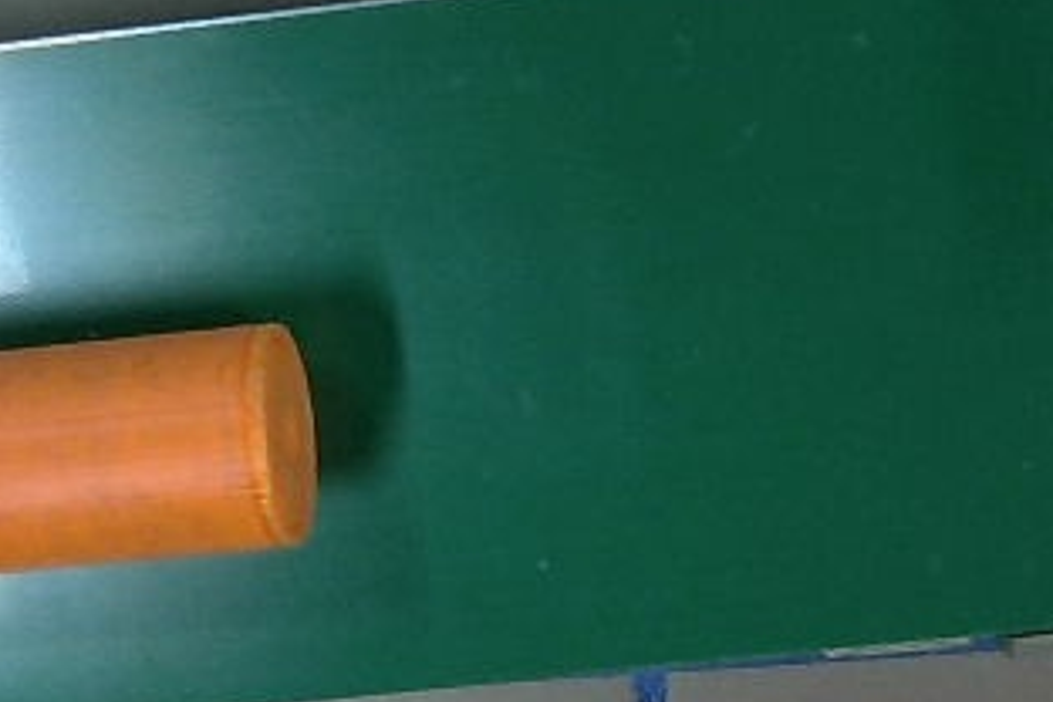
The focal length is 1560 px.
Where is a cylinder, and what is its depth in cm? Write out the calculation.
Pixel: (126, 447)
Endpoints: (77, 346), (98, 561)
Size in pixels = sqrt((98 - 77)**2 + (561 - 346)**2) = 216 px
Actual size ~ 4.4 cm
Distance = focal length * actual size / size in pixels = 1560 * 4.4 / 216 = 31.8 cm
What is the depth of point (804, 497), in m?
0.34
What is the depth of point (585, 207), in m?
0.33
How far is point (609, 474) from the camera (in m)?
0.34
